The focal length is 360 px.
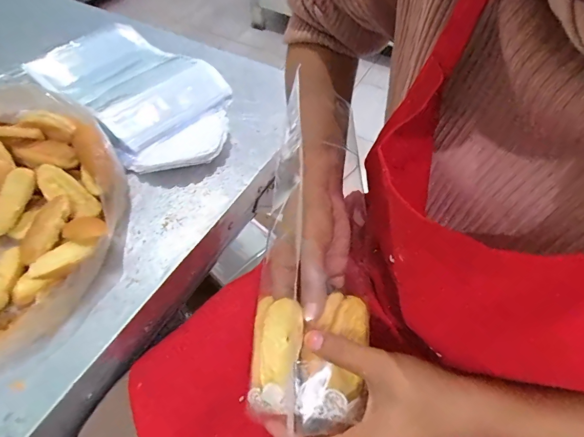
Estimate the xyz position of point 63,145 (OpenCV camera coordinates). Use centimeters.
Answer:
(-30.1, -9.6, 47.0)

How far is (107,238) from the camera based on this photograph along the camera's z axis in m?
0.390

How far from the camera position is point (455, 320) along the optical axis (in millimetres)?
226

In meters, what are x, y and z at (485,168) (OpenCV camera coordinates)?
(0.126, -0.032, 0.232)

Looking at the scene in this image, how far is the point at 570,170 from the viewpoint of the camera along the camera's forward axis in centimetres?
19.7

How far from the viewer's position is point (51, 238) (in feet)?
1.312

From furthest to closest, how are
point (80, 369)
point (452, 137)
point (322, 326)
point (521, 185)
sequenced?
point (80, 369)
point (322, 326)
point (452, 137)
point (521, 185)

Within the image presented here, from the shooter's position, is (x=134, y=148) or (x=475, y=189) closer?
(x=475, y=189)

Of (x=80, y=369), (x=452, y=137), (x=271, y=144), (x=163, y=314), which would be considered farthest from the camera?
(x=271, y=144)

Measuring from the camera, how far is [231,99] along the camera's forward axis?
1.933ft

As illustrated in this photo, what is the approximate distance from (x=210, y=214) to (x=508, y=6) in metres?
0.366

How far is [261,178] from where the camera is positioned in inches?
20.49

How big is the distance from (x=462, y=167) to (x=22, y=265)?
1.459ft

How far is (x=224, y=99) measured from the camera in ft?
1.917

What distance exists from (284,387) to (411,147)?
204 millimetres

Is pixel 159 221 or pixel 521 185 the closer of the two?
pixel 521 185

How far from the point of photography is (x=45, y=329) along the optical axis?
363 mm

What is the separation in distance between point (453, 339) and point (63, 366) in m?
0.358

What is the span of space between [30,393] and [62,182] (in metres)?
0.234

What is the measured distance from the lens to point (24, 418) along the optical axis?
321mm

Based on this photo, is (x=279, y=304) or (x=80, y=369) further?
(x=80, y=369)

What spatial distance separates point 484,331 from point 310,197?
0.515 feet

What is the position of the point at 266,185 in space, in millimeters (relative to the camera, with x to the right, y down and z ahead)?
(-39, -50, 545)
